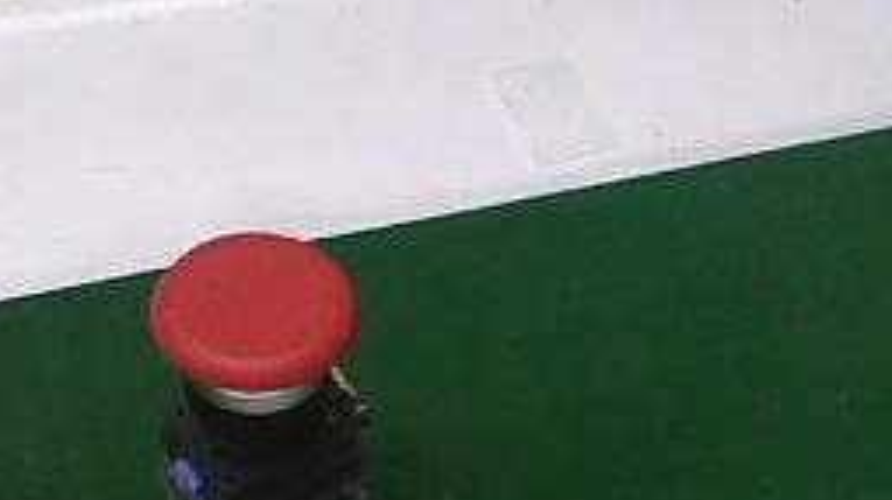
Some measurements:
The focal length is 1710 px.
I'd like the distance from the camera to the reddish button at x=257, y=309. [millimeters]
319
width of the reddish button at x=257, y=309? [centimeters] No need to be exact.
4
